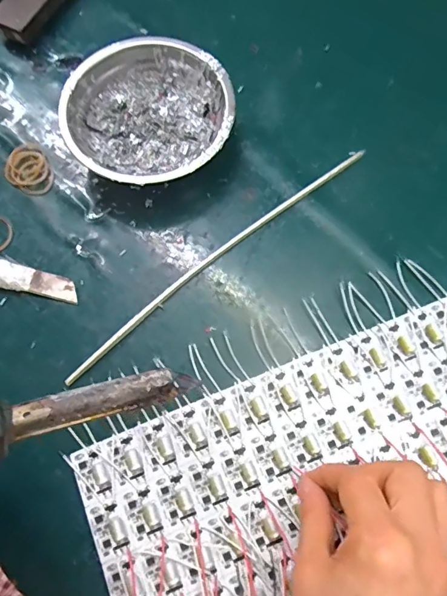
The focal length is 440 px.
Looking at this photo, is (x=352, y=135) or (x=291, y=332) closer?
(x=291, y=332)

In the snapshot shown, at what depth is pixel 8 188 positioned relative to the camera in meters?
0.355

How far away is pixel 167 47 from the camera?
0.346 m

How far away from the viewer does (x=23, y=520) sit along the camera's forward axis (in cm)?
28.3

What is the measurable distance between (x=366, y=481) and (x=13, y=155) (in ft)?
1.145

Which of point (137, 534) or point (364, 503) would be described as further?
point (137, 534)

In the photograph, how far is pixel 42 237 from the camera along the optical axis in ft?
1.128

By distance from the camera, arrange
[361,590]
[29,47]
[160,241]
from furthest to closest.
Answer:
1. [29,47]
2. [160,241]
3. [361,590]

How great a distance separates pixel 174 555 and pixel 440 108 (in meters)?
0.386

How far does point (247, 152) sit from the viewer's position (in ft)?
1.180

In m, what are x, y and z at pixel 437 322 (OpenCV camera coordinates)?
(0.152, 0.017, 0.315)

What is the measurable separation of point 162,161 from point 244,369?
175mm

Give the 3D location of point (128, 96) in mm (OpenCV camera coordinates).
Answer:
(-79, -167, 366)

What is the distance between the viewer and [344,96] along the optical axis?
14.47 inches

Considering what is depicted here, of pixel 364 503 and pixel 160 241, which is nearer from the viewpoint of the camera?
pixel 364 503

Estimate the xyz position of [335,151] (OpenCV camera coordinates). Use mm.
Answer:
(90, -117, 355)

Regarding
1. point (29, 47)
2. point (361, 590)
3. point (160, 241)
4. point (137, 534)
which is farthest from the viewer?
point (29, 47)

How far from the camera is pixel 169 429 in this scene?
29.9 centimetres

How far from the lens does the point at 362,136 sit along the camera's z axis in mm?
358

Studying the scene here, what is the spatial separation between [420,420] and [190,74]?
311mm

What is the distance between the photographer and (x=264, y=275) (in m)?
0.330

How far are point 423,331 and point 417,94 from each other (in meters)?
0.197

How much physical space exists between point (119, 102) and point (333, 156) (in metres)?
0.181
